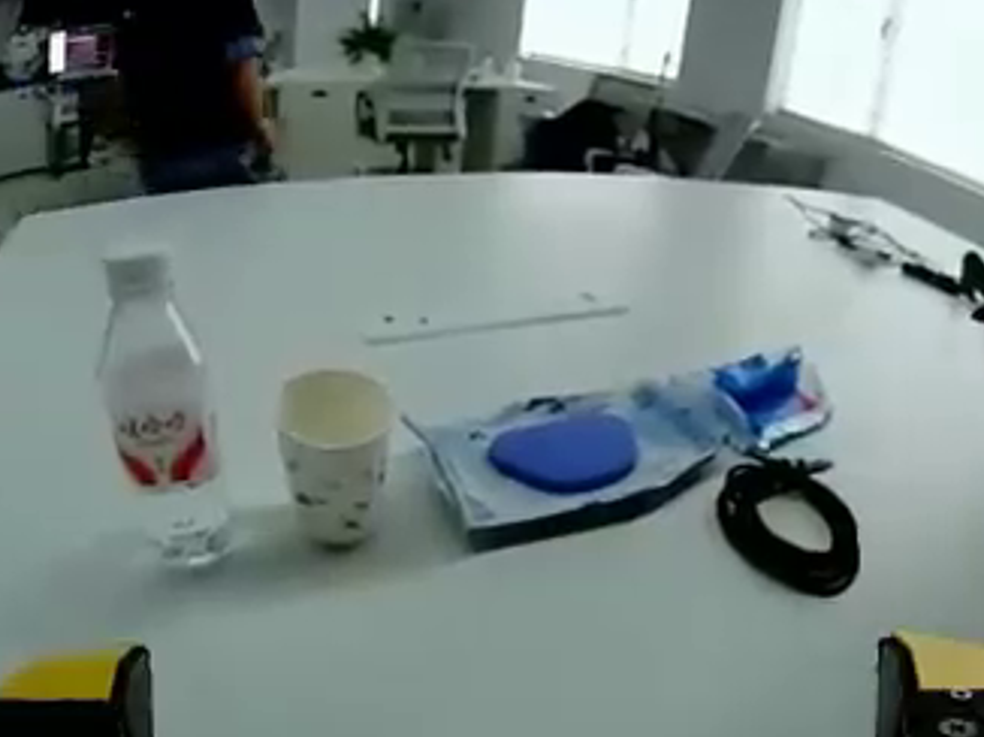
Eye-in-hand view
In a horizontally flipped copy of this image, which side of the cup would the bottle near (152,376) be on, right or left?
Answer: Right.
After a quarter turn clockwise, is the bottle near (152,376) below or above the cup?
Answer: Above.
